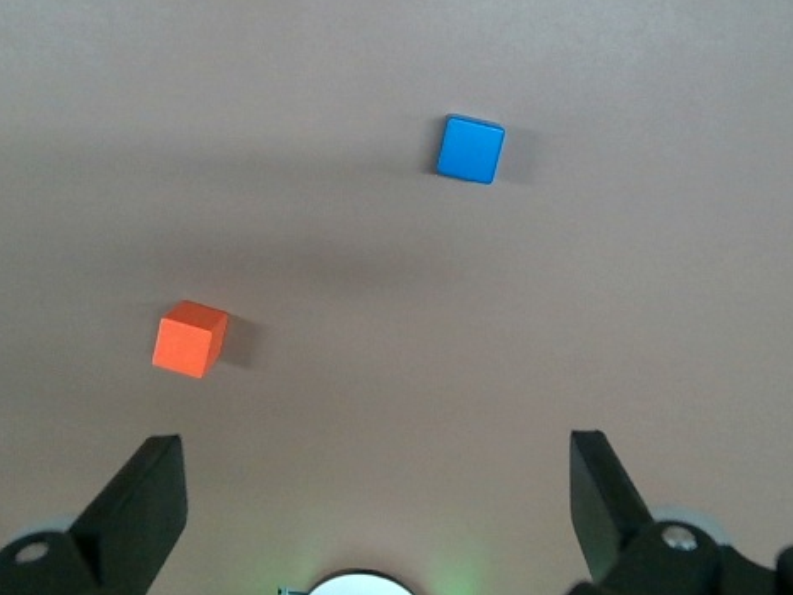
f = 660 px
what's the side-to-side gap from the fingers to the blue block
(A) 2.3 in to the left (B) 2.3 in to the right
=> B
What up/down adjustment of the end effector, in its own frame, centers it on the blue block?
(A) 2.3 in up (B) 2.3 in down
=> A
Along the approach axis only, how far from the fingertips to the blue block?
(A) 15.9 in (B) 7.8 in
=> A
